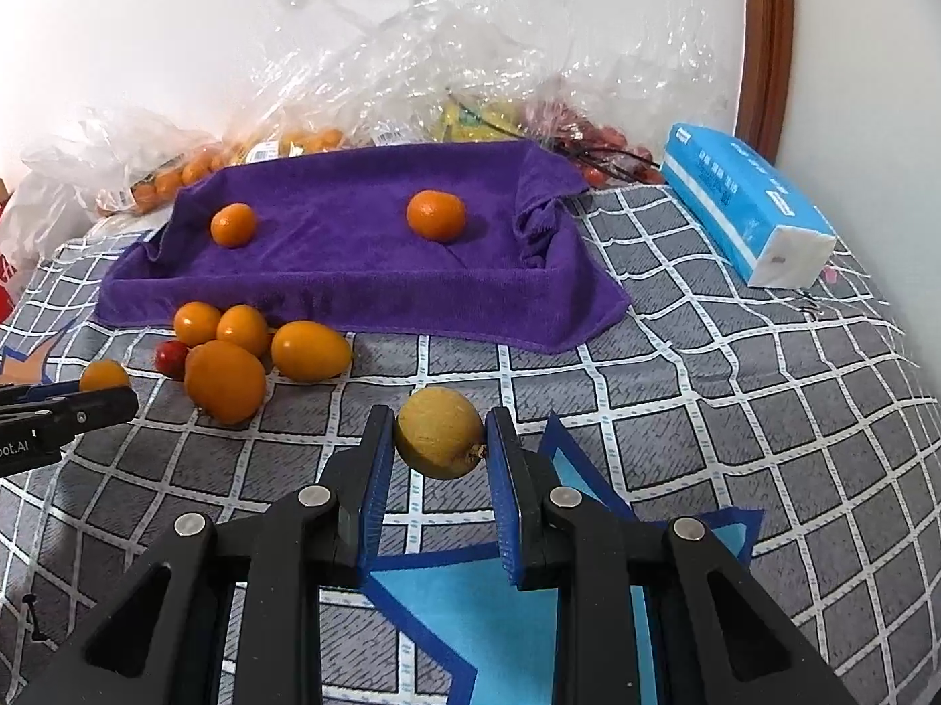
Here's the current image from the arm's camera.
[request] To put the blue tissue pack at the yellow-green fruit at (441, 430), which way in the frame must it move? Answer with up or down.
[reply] down
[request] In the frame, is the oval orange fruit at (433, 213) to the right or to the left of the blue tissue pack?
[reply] left
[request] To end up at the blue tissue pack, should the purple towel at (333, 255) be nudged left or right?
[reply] right
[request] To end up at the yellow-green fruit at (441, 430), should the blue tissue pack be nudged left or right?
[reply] left
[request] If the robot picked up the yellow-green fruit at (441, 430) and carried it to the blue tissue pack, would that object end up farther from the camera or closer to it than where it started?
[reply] farther
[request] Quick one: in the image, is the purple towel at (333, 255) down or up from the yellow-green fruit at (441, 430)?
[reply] up
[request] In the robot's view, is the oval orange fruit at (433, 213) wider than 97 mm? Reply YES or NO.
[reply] NO
